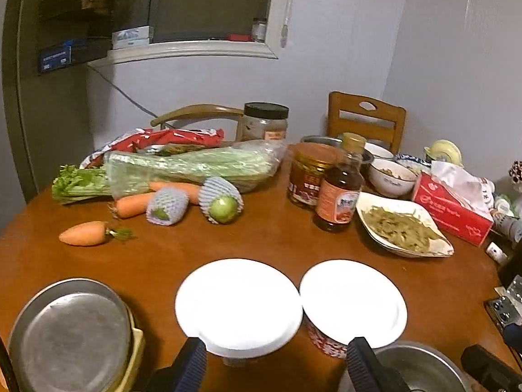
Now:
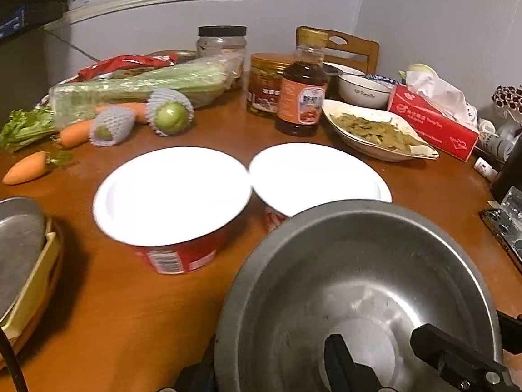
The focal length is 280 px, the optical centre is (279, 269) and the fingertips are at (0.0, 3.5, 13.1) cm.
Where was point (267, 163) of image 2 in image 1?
[313, 282]
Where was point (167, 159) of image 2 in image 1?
[231, 271]
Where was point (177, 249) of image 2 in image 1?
[247, 359]
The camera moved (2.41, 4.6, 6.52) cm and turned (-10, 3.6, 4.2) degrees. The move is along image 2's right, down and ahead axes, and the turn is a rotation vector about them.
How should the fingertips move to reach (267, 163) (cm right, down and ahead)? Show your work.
In image 1: (313, 282)
Lens distortion: too large to triangulate
Depth ≈ 20.7 cm
Right of the camera ≈ -0.9 cm
Down from the camera ≈ -8.3 cm
Offset = (right, down, depth) - fingertips = (-0.9, -8.3, 20.7) - (0.0, 3.5, 13.1) = (-0.9, -11.8, 7.6) cm
Between the fingers? no
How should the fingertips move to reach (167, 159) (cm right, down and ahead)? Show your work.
In image 1: (231, 271)
Lens distortion: too large to triangulate
Depth ≈ 19.5 cm
Right of the camera ≈ -8.7 cm
Down from the camera ≈ -8.6 cm
Offset = (right, down, depth) - fingertips = (-8.7, -8.6, 19.5) - (0.0, 3.5, 13.1) = (-8.7, -12.1, 6.4) cm
Between the fingers? no
